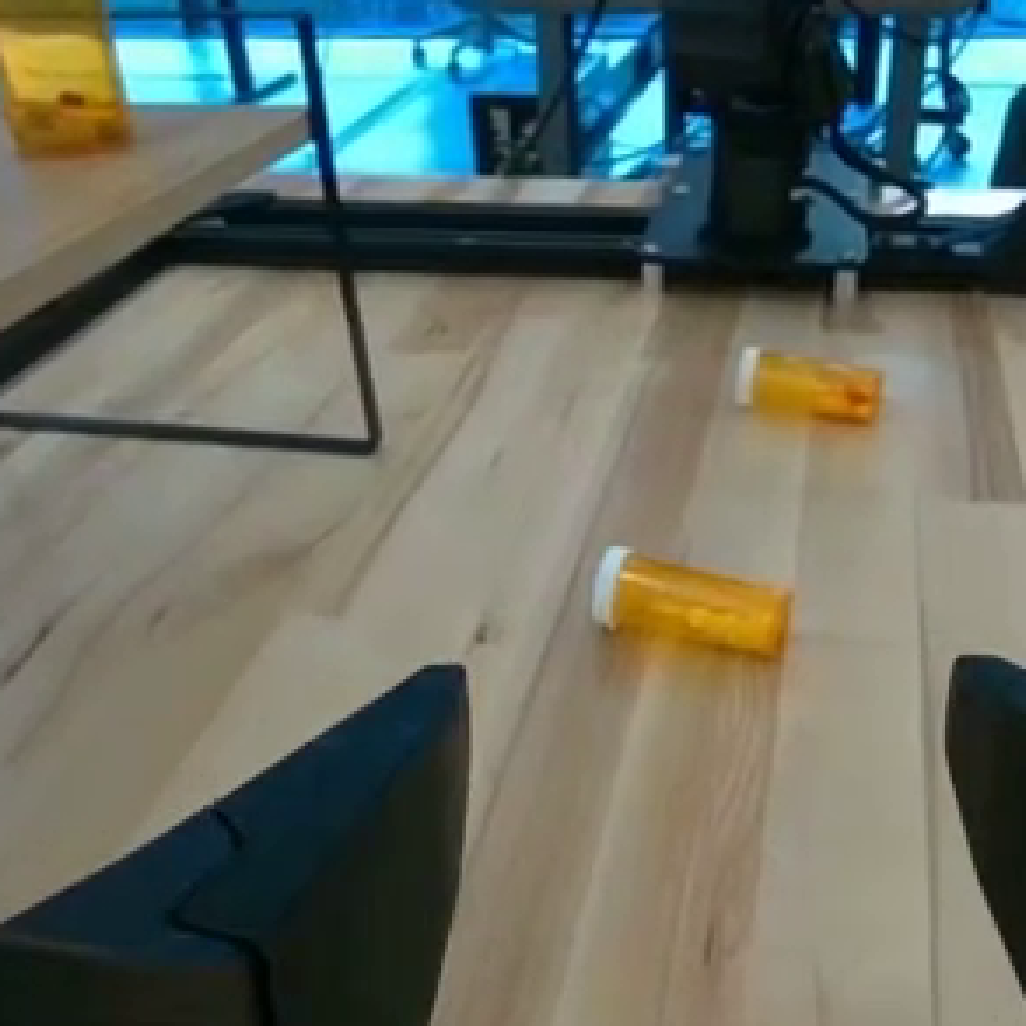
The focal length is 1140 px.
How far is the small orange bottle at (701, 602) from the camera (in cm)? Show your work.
True size ~ 6.5 cm
Edge pixels: (593, 584), (789, 618)
Apparent size = sqrt((789 - 593)**2 + (618 - 584)**2) = 199 px
Distance from the camera = focal length * true size / apparent size = 1140 * 6.5 / 199 = 37.2 cm
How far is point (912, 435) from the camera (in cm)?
49.4
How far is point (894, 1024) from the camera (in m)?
0.262
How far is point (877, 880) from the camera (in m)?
0.297
